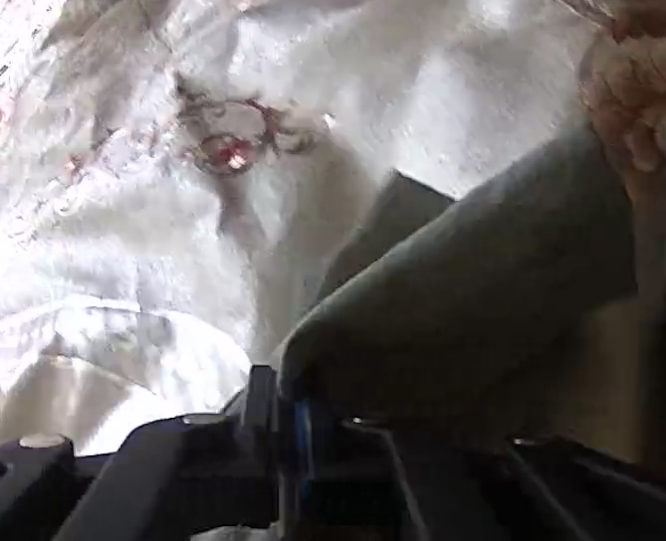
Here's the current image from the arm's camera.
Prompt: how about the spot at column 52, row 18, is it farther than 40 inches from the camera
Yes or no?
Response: no

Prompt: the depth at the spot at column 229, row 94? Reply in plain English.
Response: I'd estimate 12.8 inches.

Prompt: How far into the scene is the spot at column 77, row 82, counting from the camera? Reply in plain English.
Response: 16.0 inches, roughly.

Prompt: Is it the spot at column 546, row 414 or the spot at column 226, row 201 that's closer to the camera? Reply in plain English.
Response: Going with the spot at column 546, row 414.

